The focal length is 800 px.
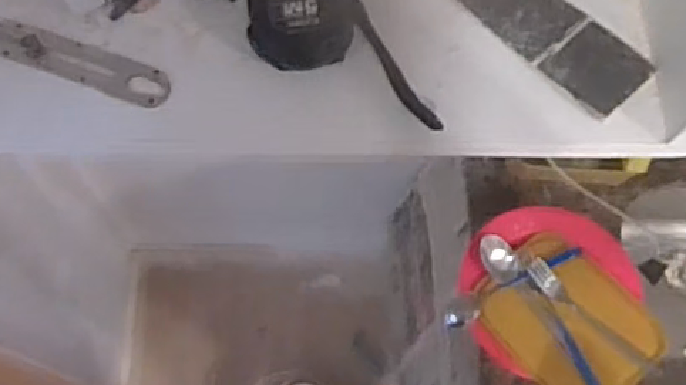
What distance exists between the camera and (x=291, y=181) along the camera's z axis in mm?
2072

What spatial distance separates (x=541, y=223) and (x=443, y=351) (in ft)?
1.40

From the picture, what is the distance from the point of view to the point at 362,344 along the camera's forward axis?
7.304 ft

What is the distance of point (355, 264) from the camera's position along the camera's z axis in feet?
7.26

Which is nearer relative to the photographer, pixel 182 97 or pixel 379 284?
pixel 182 97

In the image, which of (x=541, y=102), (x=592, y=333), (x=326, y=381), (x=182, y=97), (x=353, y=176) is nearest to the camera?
(x=541, y=102)

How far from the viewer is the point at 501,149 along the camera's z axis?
53.8 centimetres

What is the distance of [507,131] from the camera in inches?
21.23

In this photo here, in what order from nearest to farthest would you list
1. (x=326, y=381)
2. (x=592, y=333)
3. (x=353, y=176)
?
(x=592, y=333) < (x=326, y=381) < (x=353, y=176)

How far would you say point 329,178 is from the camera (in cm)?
214.1

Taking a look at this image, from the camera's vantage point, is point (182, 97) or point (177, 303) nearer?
point (182, 97)

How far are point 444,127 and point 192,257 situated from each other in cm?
152.5

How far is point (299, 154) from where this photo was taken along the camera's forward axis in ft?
6.75

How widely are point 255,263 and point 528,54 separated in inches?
62.05

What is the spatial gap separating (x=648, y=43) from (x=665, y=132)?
0.07 m

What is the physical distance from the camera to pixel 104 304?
68.32 inches

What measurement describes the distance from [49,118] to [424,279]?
83.3cm

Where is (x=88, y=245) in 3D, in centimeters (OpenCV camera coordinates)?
(-51.6, 10.7, 160.7)

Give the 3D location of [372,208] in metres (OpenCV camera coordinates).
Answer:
(0.077, 0.041, 2.213)

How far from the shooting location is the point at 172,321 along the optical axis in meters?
2.02

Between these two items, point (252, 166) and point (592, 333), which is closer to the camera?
point (592, 333)

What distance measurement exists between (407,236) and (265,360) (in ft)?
1.82

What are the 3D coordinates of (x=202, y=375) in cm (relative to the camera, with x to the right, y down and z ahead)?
(-34.8, 45.2, 199.9)
